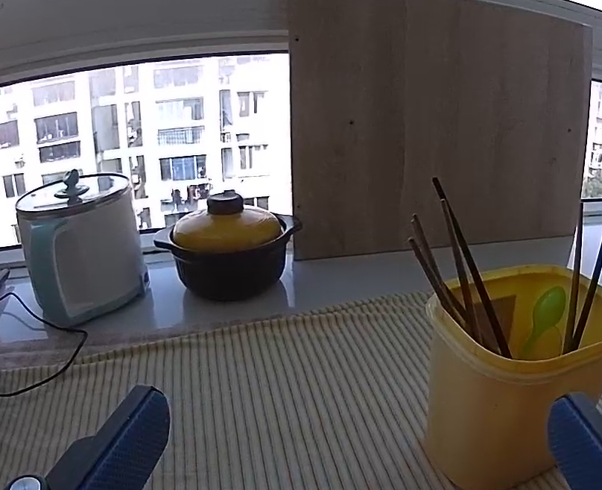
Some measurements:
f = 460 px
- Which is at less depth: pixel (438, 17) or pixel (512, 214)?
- Pixel (438, 17)
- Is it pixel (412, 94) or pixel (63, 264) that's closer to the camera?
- Pixel (63, 264)
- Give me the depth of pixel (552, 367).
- 8.9 inches
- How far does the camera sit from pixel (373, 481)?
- 12.5 inches
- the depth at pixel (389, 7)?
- 23.6 inches
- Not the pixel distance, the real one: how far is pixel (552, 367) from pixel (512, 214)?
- 23.0 inches
